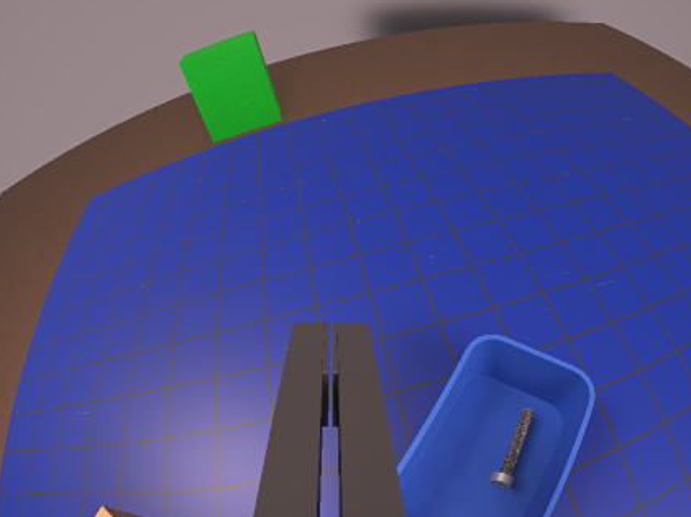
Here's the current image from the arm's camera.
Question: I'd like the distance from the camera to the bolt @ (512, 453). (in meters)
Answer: Approx. 0.228 meters

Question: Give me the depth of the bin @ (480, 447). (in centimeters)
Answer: Approx. 24.9 centimeters

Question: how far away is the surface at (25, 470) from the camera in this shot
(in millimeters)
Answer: Approx. 285 millimeters

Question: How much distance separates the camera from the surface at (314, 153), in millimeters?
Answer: Approx. 572 millimeters

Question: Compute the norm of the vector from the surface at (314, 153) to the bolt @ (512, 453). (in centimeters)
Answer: Approx. 48.4 centimeters

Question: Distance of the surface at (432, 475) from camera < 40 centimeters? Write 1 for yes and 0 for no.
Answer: 1

